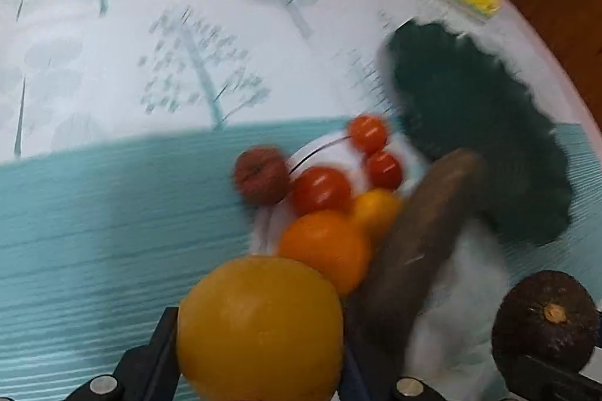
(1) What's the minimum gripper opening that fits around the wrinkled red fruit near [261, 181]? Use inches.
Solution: It measures about 1.1 in.
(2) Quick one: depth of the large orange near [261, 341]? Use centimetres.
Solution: Roughly 8.8 cm.
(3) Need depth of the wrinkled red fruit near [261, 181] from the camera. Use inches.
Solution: I'd say 7.1 in.
